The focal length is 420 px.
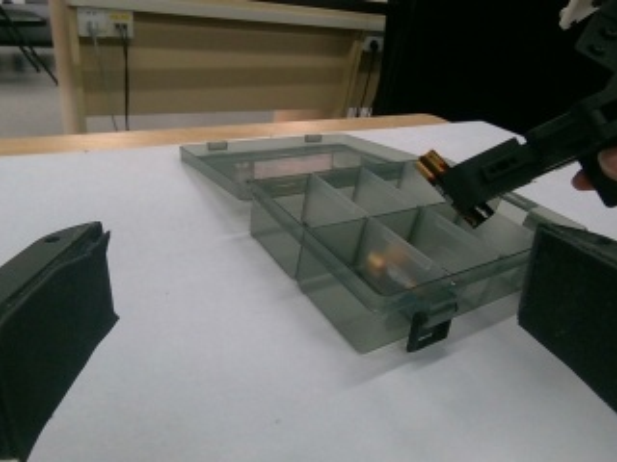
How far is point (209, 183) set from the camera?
361 mm

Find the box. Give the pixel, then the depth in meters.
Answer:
(315,289), 0.245 meters

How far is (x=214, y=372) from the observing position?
19.5cm

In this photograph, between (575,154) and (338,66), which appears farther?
(338,66)

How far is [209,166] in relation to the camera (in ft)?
1.178

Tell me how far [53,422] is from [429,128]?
58.5 cm

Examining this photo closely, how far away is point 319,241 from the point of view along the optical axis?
0.765 feet

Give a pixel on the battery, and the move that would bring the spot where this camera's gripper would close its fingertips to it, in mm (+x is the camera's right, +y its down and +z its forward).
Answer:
(430, 170), offset (68, -36, 128)

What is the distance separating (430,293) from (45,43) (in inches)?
136.58

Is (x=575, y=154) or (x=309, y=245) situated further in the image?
(x=309, y=245)

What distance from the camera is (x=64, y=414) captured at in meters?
0.162

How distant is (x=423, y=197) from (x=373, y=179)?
0.048m

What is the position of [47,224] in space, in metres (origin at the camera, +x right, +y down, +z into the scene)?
(-0.182, -0.005, 0.276)

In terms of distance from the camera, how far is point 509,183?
219 millimetres

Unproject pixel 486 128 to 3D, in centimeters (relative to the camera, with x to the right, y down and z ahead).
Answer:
(27.0, -15.8, 66.4)

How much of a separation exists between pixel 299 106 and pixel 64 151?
1478 millimetres

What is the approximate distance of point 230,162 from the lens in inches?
15.51

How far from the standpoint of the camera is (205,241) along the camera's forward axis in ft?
0.942

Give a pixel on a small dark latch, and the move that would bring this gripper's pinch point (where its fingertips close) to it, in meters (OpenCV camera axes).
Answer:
(429, 332), offset (0.062, 0.050, 0.110)

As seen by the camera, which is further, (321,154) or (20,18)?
(20,18)
